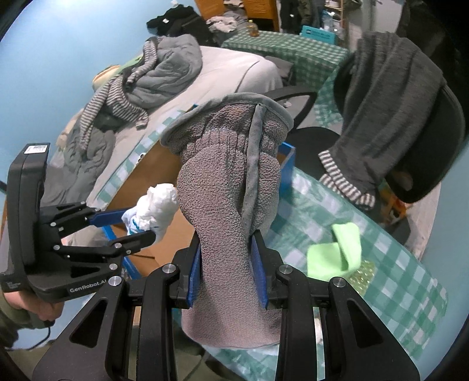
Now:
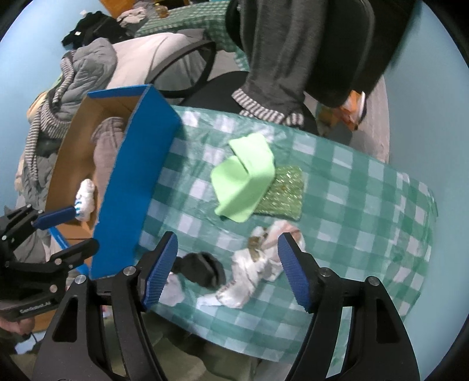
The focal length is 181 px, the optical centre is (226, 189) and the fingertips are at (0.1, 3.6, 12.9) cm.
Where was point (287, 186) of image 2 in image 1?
[362, 277]
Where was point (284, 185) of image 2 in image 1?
[360, 276]
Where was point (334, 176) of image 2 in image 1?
[391, 274]
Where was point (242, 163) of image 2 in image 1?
[342, 252]
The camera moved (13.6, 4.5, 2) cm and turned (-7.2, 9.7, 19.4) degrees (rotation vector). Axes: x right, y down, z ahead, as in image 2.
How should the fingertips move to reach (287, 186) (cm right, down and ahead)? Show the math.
Same point in image 1: (362, 277)
Lens distortion: too large to triangulate
Estimated depth ≈ 24.7 cm
Right of the camera ≈ 8.7 cm
Down from the camera ≈ -0.4 cm
Offset = (right, down, depth) − fingertips = (8.7, -0.4, 24.7) − (0.1, 3.6, 12.9) = (8.6, -4.0, 11.8) cm
Between the fingers? no
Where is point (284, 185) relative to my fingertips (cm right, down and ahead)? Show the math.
Same point in image 1: (360, 276)
Lens distortion: too large to triangulate
Estimated depth ≈ 24.8 cm
Right of the camera ≈ 8.1 cm
Down from the camera ≈ -0.6 cm
Offset = (right, down, depth) − fingertips = (8.1, -0.6, 24.8) − (0.1, 3.6, 12.9) = (8.0, -4.2, 11.9) cm
Between the fingers? no
